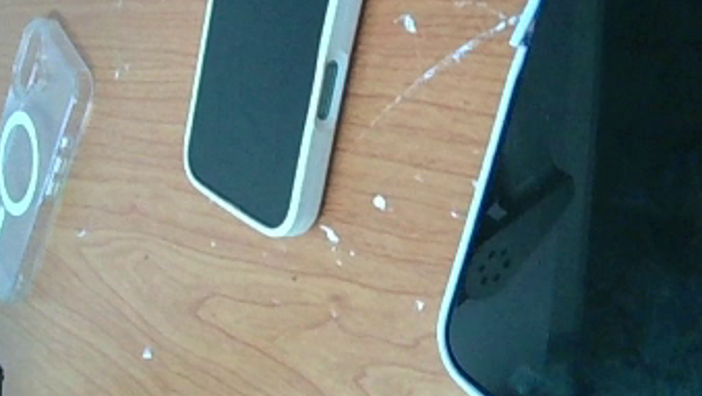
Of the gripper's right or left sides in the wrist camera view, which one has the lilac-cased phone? right
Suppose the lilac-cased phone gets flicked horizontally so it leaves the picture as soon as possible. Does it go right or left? right
